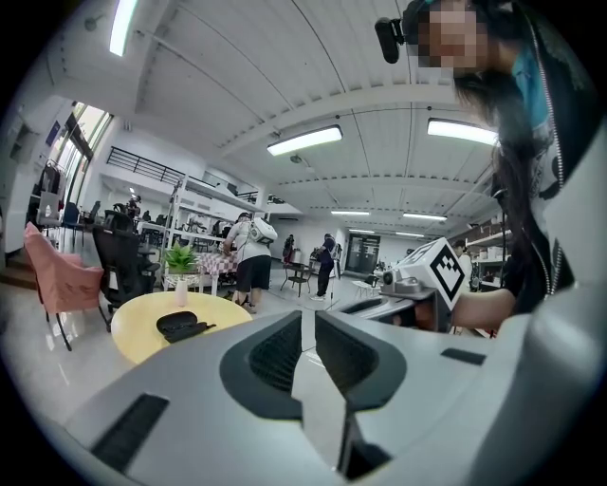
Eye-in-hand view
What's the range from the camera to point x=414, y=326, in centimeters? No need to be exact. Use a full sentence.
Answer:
The distance from the camera to point x=414, y=326 is 13cm.
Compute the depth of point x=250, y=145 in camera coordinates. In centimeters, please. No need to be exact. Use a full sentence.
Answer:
In camera coordinates, point x=250, y=145 has a depth of 241cm.
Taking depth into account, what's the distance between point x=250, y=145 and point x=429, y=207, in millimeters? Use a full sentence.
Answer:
A straight line from point x=250, y=145 to point x=429, y=207 would be 4931mm long.
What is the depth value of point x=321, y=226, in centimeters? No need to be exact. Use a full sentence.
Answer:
The distance from the camera to point x=321, y=226 is 516cm.
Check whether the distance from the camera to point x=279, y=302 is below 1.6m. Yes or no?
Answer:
No
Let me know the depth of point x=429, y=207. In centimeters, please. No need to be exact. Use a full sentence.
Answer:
The range from the camera to point x=429, y=207 is 343cm.
